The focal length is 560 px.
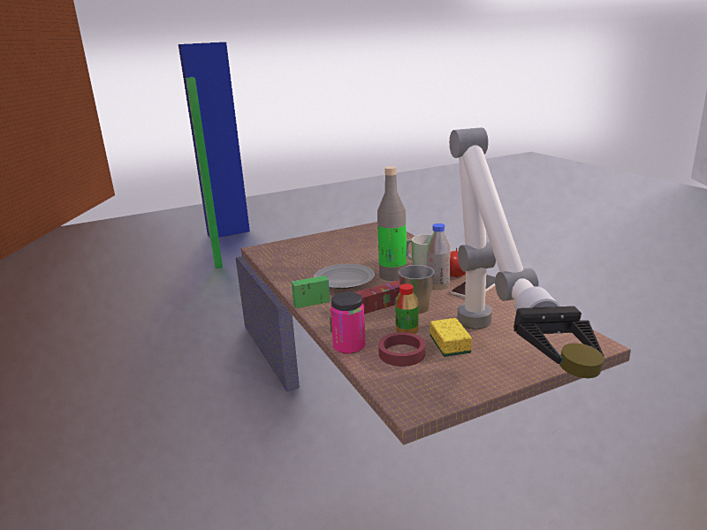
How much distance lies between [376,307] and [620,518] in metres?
1.148

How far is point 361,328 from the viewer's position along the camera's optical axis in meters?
1.159

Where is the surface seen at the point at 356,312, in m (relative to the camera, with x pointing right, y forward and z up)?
(0.006, 1.138, -0.096)

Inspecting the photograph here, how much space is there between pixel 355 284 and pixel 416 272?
0.655 feet

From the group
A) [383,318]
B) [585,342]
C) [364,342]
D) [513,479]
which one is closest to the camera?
[585,342]

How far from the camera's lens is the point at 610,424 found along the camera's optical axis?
2.208 metres

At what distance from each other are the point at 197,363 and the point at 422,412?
6.651 ft

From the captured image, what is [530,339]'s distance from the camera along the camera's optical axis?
924mm

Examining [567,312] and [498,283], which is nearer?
[567,312]

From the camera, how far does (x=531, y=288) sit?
3.344ft

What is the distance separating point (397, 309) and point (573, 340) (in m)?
0.375

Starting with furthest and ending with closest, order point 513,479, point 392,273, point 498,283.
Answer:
point 513,479
point 392,273
point 498,283

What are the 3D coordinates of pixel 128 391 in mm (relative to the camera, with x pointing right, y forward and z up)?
(-1036, 2583, -584)

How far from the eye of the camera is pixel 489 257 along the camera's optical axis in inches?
46.96

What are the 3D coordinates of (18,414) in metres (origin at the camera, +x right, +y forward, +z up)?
(-1.471, 2.459, -0.657)

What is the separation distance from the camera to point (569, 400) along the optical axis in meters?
2.362

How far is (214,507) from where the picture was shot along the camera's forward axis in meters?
1.910

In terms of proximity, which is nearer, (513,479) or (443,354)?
(443,354)

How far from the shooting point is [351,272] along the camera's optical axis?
1.568 metres

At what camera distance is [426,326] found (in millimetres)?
1269

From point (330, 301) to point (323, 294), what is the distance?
0.029 m

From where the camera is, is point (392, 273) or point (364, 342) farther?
point (392, 273)

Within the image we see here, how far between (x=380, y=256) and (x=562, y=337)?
519mm
